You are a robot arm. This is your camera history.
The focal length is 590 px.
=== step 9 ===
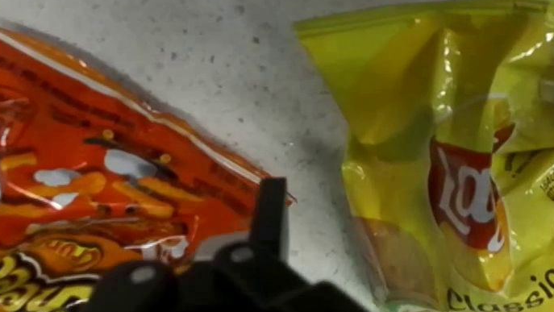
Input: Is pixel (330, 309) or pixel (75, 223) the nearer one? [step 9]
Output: Pixel (330, 309)
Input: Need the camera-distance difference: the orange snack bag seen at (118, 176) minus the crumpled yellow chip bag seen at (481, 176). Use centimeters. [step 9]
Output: ~3 centimeters
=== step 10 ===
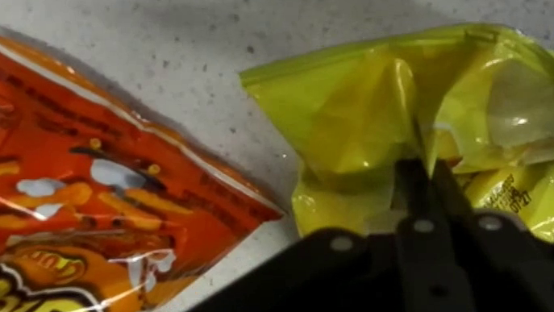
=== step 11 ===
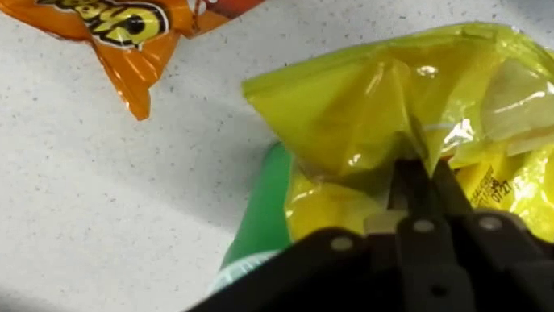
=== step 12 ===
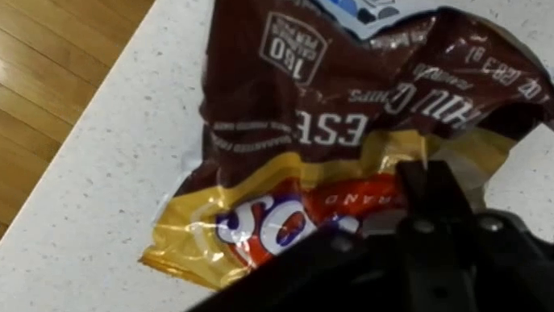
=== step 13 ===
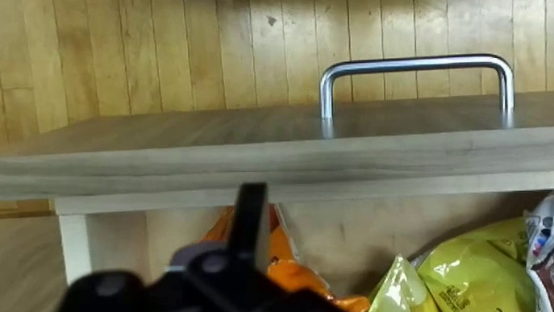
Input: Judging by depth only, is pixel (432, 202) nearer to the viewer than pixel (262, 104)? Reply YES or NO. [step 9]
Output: YES
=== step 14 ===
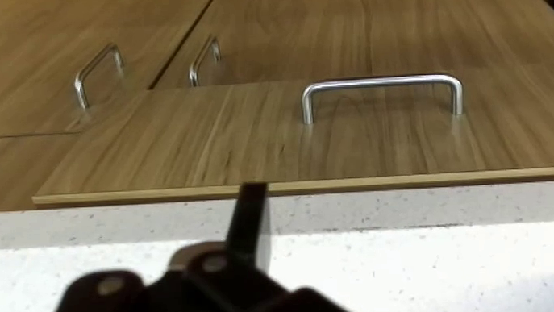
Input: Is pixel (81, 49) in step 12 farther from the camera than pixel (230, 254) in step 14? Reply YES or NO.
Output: YES
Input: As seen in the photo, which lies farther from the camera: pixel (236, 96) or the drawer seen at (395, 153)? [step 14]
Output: Pixel (236, 96)
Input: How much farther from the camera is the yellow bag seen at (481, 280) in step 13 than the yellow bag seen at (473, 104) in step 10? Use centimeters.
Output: 18 centimeters
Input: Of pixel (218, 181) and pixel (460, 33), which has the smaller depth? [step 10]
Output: Pixel (460, 33)
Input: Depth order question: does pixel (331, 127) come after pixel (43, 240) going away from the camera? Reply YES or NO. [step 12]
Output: NO
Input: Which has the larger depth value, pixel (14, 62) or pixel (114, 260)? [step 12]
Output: Pixel (14, 62)
